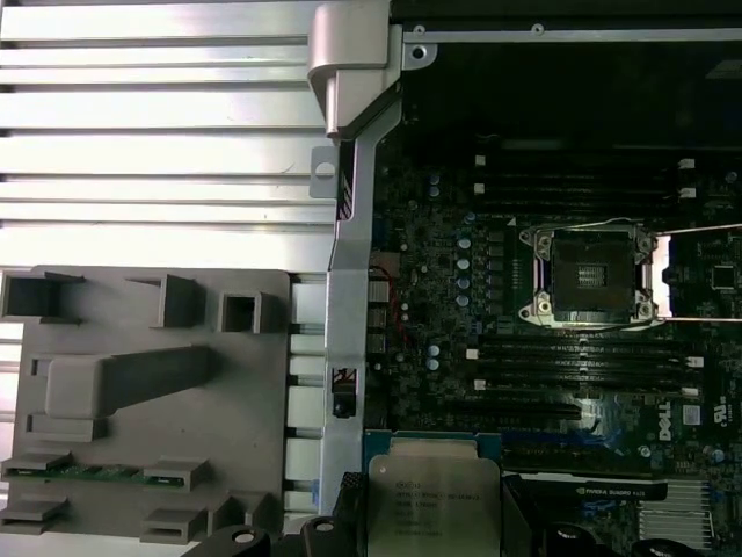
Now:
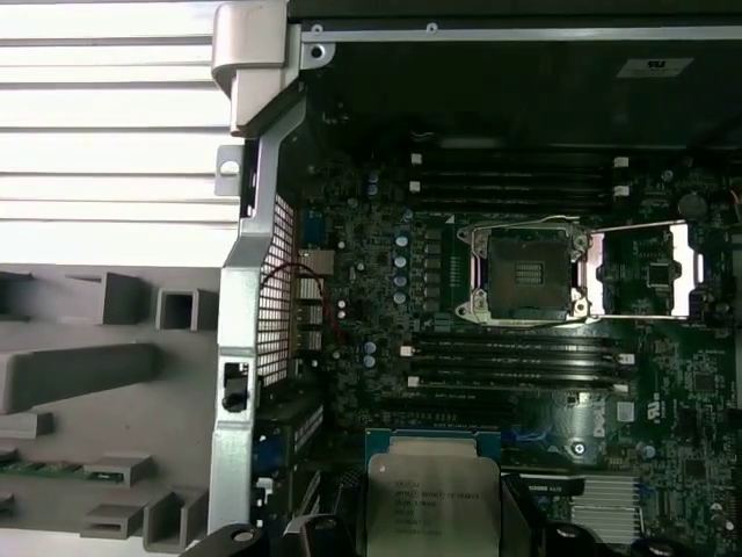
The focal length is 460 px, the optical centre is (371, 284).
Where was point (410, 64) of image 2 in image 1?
[504, 65]
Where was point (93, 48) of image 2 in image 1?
[144, 49]
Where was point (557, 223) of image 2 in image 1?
[620, 225]
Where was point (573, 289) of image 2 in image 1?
[637, 291]
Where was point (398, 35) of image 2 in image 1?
[502, 36]
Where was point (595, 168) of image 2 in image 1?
[657, 170]
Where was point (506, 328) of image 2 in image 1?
[570, 331]
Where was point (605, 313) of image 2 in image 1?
[671, 316]
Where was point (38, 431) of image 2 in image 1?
[94, 434]
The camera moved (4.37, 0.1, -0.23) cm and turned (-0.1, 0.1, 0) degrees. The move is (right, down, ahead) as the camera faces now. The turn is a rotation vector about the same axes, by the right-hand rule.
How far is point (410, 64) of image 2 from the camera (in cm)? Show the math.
In image 1: (504, 65)
Lens distortion: small
With the camera's turn undone = (504, 65) rotated by (0.1, -0.1, 0) degrees = (503, 64)
Parallax in x = 503 − 410 = 93 px
Pixels from centre = 503 − 371 = 132 px
Depth = (focal length × move right − pixels from centre × move ahead) ÷ parallax = (460 × 4.37 − 132 × (-0.23)) ÷ 93 = (2010.2 − (-30.36)) ÷ 93 = 2040.56 ÷ 93 = 21.9 cm
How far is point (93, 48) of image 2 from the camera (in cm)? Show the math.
In image 1: (144, 49)
Lens distortion: small
With the camera's turn undone = (144, 49) rotated by (0.1, -0.1, 0) degrees = (143, 48)
Parallax in x = 143 − 93 = 50 px
Pixels from centre = 143 − 371 = -228 px
Depth = (focal length × move right − pixels from centre × move ahead) ÷ parallax = (460 × 4.37 − (-228) × (-0.23)) ÷ 50 = (2010.2 − 52.44) ÷ 50 = 1957.76 ÷ 50 = 39.2 cm
